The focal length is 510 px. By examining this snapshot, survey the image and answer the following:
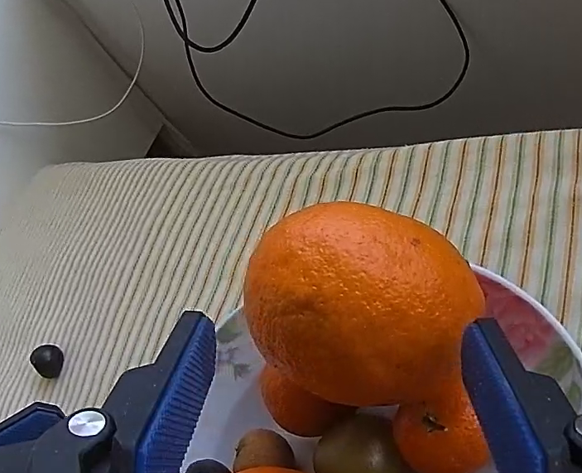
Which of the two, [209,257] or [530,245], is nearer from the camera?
[530,245]

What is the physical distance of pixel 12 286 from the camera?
16.45 inches

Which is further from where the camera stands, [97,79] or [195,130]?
[195,130]

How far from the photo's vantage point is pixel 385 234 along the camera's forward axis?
5.09 inches

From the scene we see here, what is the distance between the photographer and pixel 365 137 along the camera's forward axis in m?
0.56

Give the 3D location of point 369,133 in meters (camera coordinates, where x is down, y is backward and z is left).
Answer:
(-0.113, -0.550, -0.086)

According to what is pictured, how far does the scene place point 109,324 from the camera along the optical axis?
1.028 ft

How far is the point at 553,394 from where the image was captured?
8.1cm

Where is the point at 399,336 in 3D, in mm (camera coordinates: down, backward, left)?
(25, -121, -26)

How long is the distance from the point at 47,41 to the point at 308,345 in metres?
0.56

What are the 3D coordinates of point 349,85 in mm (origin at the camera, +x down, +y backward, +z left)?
(-152, -497, -59)

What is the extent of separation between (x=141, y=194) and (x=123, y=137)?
0.993 feet

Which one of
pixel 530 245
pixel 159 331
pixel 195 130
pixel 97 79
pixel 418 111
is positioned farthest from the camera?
pixel 195 130

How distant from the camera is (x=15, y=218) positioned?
487mm

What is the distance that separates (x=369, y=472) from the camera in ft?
0.52

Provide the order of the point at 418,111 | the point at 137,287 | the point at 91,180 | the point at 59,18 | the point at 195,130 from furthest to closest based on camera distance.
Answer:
the point at 195,130, the point at 59,18, the point at 418,111, the point at 91,180, the point at 137,287

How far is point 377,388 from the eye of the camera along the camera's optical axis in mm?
128

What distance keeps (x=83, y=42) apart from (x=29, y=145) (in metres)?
0.15

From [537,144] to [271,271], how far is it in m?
0.16

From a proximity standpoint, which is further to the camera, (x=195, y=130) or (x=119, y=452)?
(x=195, y=130)

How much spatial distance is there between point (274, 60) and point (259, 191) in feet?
0.81

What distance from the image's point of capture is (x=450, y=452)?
0.475 ft

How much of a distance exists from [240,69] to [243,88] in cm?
2.9
